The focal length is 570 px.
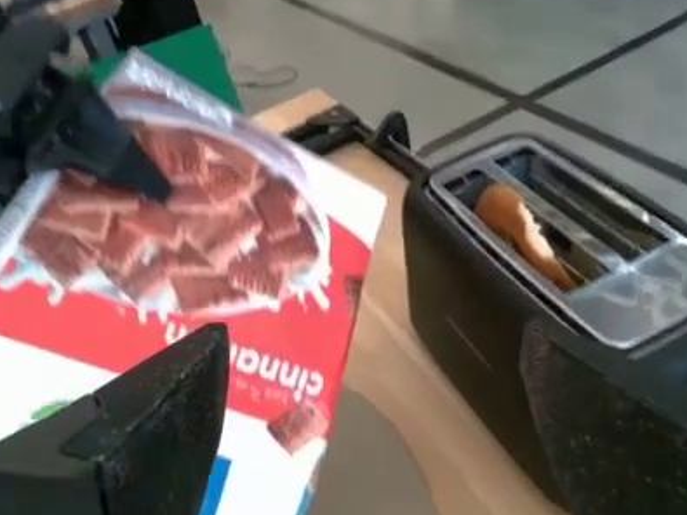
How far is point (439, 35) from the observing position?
2916 mm

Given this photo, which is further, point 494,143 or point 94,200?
point 494,143

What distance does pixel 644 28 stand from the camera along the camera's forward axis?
8.433 feet

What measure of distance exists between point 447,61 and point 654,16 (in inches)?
37.39

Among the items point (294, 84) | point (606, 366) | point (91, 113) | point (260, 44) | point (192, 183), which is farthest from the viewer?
point (260, 44)

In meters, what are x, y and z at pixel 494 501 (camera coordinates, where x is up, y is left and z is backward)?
(-0.182, -0.112, -0.423)

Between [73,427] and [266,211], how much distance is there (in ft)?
0.956

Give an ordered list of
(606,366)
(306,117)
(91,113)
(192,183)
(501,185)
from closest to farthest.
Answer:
1. (606,366)
2. (91,113)
3. (192,183)
4. (501,185)
5. (306,117)

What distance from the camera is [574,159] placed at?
1.401 feet

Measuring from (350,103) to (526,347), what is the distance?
2568 millimetres

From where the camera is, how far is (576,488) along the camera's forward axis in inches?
3.60

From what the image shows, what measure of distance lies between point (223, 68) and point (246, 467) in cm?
183.2

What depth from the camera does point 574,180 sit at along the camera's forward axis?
41.5 centimetres

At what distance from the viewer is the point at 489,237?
37.7 cm

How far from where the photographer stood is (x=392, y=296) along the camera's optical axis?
593 millimetres

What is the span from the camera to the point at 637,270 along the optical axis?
33.7cm

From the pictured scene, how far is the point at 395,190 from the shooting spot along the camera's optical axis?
2.356 feet

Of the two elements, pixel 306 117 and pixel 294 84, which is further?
pixel 294 84

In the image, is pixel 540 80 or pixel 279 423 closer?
pixel 279 423

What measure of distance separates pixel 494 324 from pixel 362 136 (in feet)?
1.591

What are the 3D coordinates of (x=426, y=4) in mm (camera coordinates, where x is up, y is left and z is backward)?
(1448, -475, -3252)

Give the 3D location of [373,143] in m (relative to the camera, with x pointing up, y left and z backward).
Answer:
(0.157, -0.040, -0.782)

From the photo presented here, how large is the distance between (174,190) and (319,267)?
9.9 cm
